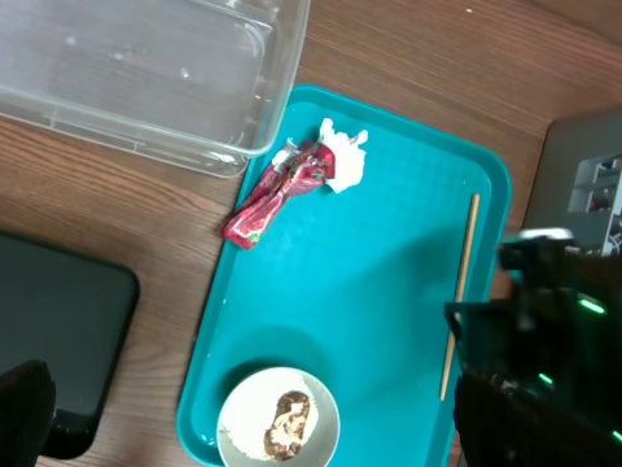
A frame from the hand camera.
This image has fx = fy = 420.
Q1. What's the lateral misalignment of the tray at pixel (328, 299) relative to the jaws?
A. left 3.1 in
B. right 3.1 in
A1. B. right 3.1 in

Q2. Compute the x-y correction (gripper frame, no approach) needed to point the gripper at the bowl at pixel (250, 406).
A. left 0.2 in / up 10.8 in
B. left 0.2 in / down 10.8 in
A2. B. left 0.2 in / down 10.8 in

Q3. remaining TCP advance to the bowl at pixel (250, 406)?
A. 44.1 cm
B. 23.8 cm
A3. B. 23.8 cm

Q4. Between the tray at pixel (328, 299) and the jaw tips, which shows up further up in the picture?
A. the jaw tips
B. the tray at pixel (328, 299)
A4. B. the tray at pixel (328, 299)

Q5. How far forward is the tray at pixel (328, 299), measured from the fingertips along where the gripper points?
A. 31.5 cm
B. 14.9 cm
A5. A. 31.5 cm

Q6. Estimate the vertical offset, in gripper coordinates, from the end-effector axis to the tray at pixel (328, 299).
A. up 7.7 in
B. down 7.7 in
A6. B. down 7.7 in

